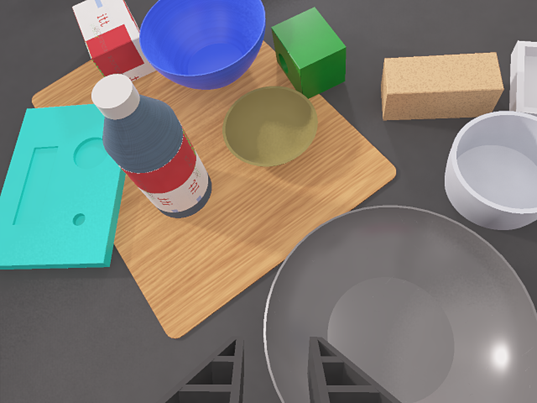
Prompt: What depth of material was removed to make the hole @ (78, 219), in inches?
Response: 0.2 inches

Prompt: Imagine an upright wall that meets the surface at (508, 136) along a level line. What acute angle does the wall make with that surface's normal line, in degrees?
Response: 84 deg

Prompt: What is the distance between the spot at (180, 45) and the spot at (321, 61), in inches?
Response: 7.0 inches

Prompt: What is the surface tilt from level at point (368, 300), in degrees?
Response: 0 deg

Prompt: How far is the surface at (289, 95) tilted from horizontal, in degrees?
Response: 55 deg

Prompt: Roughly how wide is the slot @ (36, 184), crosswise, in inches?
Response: 1.1 inches

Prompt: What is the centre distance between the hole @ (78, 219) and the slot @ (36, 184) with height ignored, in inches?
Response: 2.8 inches

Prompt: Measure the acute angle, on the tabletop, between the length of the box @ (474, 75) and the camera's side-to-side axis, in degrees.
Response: 3 deg

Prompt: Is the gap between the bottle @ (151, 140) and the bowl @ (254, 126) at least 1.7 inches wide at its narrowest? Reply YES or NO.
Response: NO

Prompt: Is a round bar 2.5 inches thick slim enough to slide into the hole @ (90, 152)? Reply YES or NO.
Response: NO

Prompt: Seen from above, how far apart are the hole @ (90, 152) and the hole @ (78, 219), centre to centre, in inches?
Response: 3.0 inches

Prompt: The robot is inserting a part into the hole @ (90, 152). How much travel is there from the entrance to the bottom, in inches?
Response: 0.2 inches

